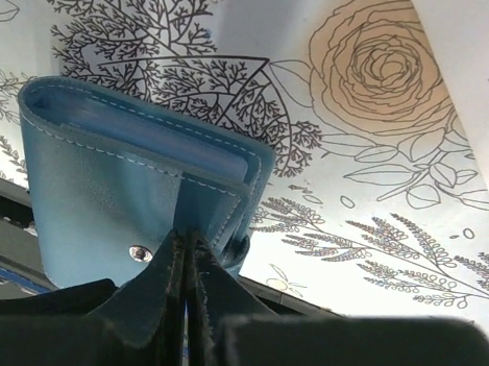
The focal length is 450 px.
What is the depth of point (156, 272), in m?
0.10
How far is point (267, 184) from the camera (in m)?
0.14
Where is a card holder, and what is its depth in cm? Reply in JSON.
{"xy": [140, 171], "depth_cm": 13.0}
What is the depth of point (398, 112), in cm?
10.9
